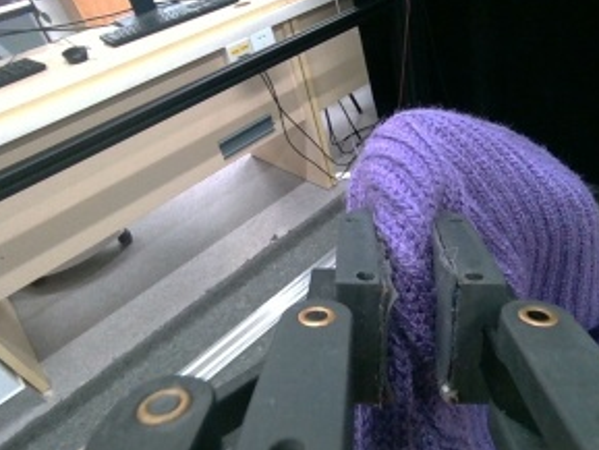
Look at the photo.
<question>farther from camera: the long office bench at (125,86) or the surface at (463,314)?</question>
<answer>The long office bench at (125,86)</answer>
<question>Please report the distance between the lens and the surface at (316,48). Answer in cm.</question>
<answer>Roughly 157 cm</answer>
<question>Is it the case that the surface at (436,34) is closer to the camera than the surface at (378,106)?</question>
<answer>Yep</answer>
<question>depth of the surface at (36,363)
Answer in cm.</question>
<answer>Roughly 146 cm</answer>
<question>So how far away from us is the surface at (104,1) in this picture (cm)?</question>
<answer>Roughly 187 cm</answer>
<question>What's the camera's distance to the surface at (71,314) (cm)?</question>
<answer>Roughly 162 cm</answer>
